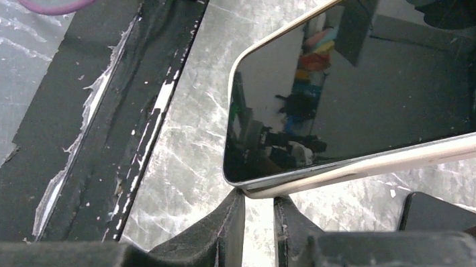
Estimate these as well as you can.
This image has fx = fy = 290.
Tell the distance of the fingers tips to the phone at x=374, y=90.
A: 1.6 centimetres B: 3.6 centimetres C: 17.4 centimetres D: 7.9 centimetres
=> D
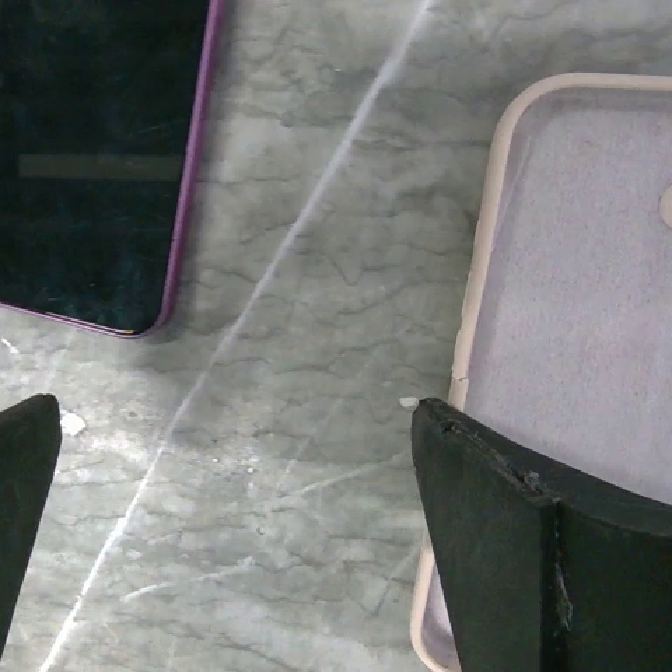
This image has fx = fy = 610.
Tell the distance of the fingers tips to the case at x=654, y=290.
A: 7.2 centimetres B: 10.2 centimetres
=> B
